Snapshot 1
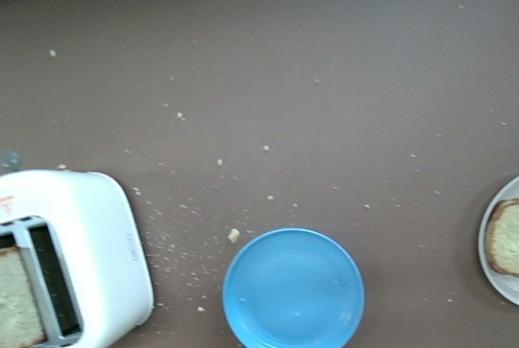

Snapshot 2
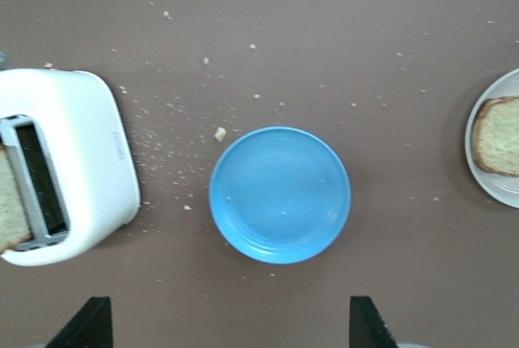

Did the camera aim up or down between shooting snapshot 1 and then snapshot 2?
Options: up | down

down

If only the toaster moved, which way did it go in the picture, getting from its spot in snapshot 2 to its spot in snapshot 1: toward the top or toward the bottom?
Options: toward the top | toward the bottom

toward the bottom

